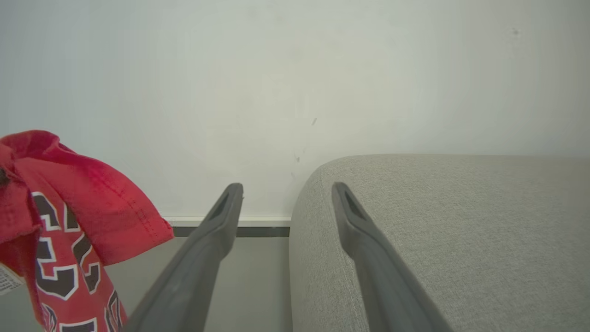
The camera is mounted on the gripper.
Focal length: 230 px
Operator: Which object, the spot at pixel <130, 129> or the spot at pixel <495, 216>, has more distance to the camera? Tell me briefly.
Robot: The spot at pixel <130, 129>.
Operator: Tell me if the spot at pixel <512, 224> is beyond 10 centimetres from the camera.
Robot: Yep
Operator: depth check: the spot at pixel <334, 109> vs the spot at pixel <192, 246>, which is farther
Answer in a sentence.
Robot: The spot at pixel <334, 109> is deeper.
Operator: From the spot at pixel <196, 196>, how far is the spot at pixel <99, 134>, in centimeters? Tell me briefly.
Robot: Approximately 23.4 centimetres.
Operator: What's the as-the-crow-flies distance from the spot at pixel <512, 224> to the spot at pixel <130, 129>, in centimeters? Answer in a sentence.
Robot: That's roughly 62.3 centimetres.
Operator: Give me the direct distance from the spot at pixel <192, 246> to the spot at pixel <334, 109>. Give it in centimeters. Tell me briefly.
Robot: 43.3 centimetres or so.
